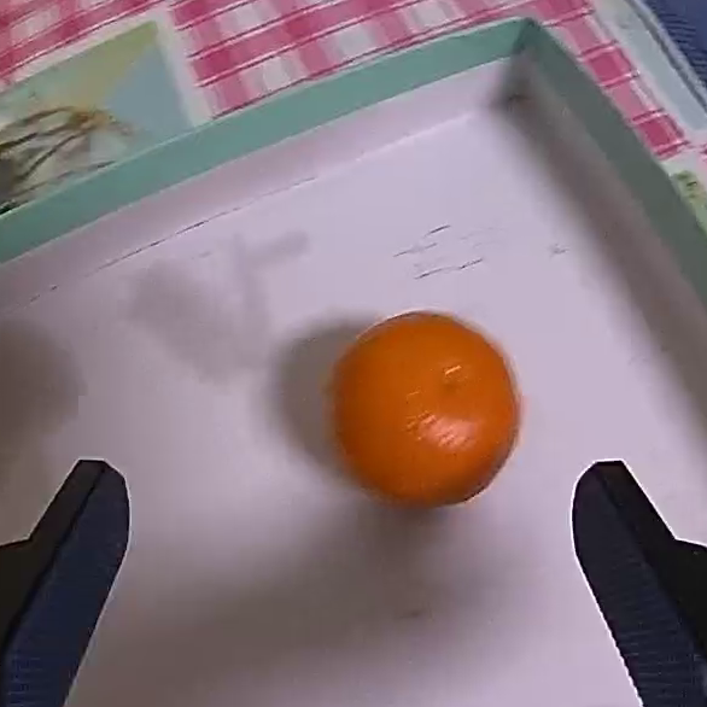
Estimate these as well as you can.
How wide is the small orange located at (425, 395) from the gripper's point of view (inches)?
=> 1.4
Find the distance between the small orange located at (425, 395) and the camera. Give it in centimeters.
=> 13.7
